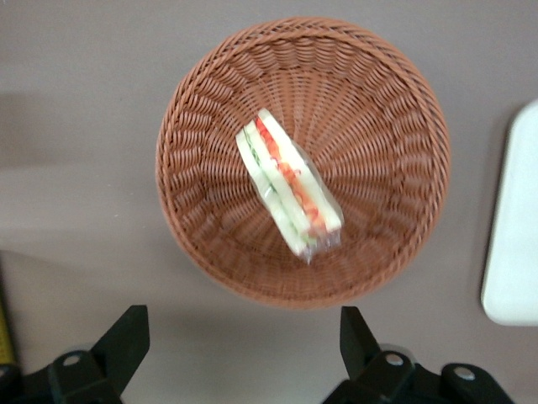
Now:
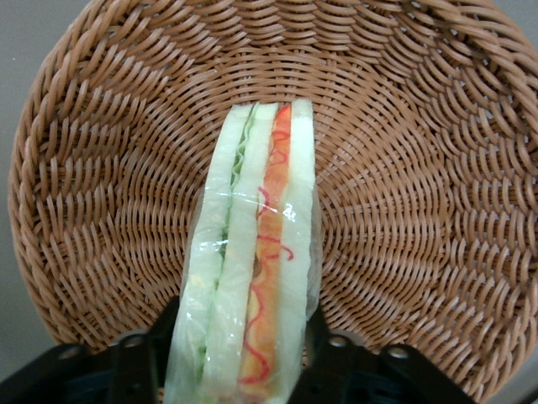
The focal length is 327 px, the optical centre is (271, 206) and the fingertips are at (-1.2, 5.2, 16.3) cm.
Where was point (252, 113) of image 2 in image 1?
[245, 132]
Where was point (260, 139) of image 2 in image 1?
[256, 140]
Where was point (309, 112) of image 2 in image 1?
[268, 113]
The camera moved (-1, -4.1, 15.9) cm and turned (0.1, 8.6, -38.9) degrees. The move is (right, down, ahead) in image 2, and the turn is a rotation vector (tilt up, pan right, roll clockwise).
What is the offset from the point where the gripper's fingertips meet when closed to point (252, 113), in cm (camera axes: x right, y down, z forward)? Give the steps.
In image 1: (245, 132)
Lens distortion: small
Corrected for the turn = (245, 132) rotated by (-0.1, -8.6, 38.9) degrees = (252, 116)
Parallax in y = 116 - 113 = 3 px, too small to triangulate
Depth by eye ≈ 16.6 cm
Right of the camera = (x - centre x) * depth / focal length = (252 - 271) * 16.6 / 327 = -1.0 cm
Down from the camera = (y - centre y) * depth / focal length = (113 - 206) * 16.6 / 327 = -4.7 cm
Offset = (right, down, depth) - fingertips = (-1.0, -4.7, 16.6) - (-1.2, 5.2, 16.3) = (0.2, -9.9, 0.3) cm
Between the fingers? no
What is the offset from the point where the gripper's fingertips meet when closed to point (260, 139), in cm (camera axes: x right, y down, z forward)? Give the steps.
In image 1: (256, 140)
Lens distortion: small, but the parallax is too slight for a reliable depth
Depth by eye ≈ 15.4 cm
Right of the camera = (x - centre x) * depth / focal length = (260 - 271) * 15.4 / 327 = -0.5 cm
Down from the camera = (y - centre y) * depth / focal length = (139 - 206) * 15.4 / 327 = -3.2 cm
Offset = (right, down, depth) - fingertips = (-0.5, -3.2, 15.4) - (-1.2, 5.2, 16.3) = (0.7, -8.4, -0.9) cm
Between the fingers? no
